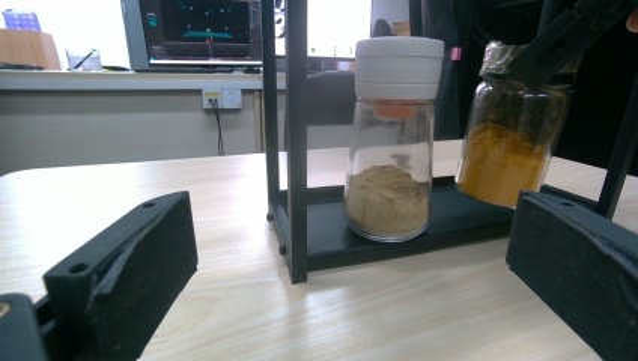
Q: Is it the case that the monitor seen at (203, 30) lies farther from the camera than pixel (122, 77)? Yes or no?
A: yes
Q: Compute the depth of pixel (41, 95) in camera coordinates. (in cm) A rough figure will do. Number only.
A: 129
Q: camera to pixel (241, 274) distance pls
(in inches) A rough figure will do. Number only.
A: 10
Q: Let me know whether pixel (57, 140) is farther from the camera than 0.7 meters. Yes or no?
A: yes
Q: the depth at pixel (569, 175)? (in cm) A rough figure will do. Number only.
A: 50
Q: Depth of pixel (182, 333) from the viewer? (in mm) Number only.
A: 190
